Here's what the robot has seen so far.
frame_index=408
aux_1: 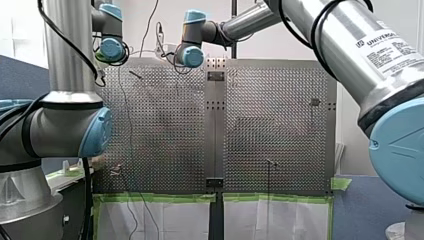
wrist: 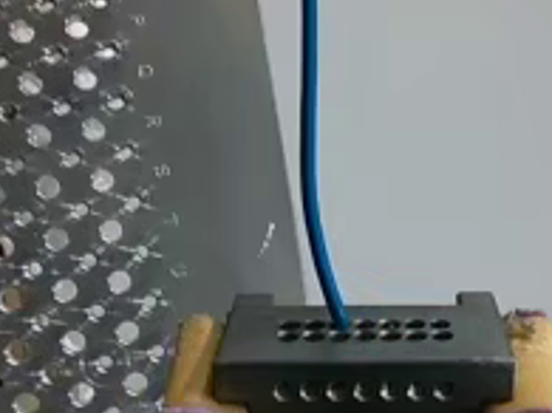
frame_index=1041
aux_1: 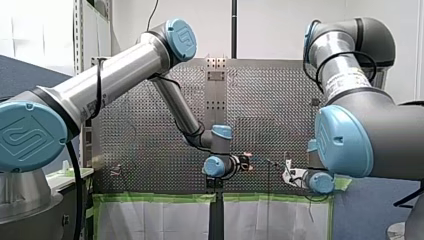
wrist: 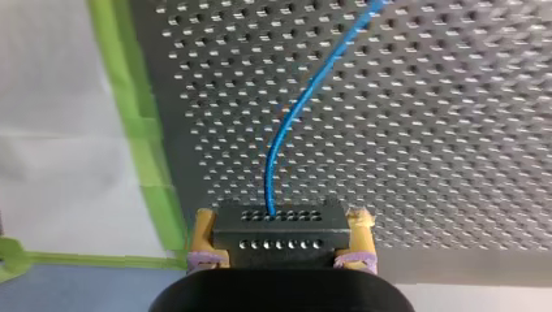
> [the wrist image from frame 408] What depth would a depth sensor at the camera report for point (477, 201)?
roughly 106.1 centimetres
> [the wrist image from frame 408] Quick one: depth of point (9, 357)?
roughly 33.0 centimetres
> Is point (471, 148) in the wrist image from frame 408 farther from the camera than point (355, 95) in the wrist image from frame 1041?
yep
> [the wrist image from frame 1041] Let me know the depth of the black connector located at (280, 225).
roughly 11.6 centimetres
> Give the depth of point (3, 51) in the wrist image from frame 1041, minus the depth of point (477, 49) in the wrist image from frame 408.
-67.9 centimetres
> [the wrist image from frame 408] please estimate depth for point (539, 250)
roughly 107.1 centimetres
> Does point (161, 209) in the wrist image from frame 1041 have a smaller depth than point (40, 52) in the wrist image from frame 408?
nope
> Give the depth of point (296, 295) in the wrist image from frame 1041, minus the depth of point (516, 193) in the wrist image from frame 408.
-99.3 centimetres
